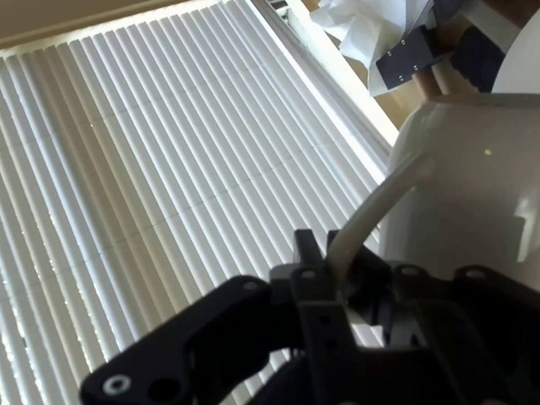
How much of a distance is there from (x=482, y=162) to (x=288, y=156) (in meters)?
0.58

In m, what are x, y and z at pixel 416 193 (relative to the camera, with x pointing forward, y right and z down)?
(0.151, 0.053, -0.003)

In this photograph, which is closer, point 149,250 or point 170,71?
point 149,250

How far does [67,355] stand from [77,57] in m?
0.50

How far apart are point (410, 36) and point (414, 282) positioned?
513mm

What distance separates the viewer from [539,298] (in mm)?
115

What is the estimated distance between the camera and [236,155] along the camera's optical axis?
69.9cm

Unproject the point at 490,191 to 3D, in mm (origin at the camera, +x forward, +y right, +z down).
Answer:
(142, 74, -4)

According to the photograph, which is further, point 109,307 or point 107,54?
point 107,54

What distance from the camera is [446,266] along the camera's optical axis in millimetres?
151

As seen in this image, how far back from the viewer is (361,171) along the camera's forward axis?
2.368 ft

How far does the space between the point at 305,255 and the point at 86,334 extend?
51.6cm

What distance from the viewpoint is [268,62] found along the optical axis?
0.79 m

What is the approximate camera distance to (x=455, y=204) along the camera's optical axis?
0.15 meters

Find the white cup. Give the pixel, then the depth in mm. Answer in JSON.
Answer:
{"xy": [496, 192], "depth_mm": 141}

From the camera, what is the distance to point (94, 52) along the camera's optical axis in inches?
29.01

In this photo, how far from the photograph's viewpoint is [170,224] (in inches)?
24.96

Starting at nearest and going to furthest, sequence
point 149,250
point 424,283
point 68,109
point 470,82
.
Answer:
1. point 424,283
2. point 470,82
3. point 149,250
4. point 68,109
